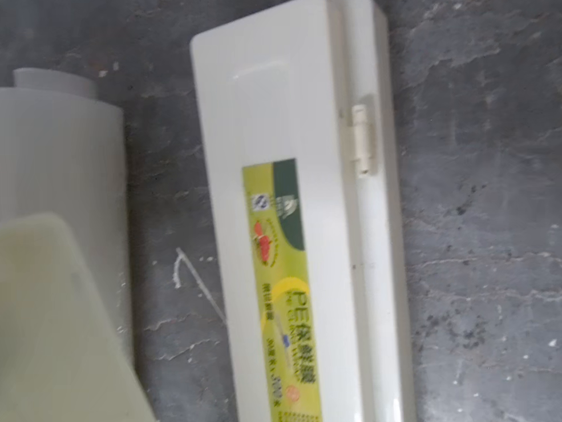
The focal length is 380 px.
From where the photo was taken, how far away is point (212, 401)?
260mm

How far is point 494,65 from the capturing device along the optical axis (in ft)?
0.515

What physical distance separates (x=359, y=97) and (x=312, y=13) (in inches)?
1.41

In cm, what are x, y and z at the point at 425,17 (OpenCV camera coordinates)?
(6.7, -8.2, 17.5)

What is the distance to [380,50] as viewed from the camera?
171 mm

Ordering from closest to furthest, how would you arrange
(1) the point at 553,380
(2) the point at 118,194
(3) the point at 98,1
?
1. (1) the point at 553,380
2. (2) the point at 118,194
3. (3) the point at 98,1

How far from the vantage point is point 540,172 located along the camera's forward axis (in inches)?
5.73

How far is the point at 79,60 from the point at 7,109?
0.264 feet

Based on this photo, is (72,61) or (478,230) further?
(72,61)

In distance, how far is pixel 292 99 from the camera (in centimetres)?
17.7

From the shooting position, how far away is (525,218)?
5.85 inches

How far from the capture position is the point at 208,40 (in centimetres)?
20.3

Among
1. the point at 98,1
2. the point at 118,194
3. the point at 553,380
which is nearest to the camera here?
the point at 553,380

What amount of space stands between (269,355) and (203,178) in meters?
0.114

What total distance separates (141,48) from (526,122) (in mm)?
237

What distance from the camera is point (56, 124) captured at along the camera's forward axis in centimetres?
24.9

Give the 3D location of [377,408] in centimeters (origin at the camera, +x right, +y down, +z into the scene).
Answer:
(4.5, 8.7, 16.8)

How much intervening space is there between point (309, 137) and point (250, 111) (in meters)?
0.033

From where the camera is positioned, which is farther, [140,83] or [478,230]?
[140,83]

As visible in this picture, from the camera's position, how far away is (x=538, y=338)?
14.5 cm

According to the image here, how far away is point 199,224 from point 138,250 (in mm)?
60

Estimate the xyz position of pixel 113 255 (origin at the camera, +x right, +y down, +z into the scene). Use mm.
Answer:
(-100, 28, 269)

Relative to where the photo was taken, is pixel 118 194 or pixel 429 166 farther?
pixel 118 194
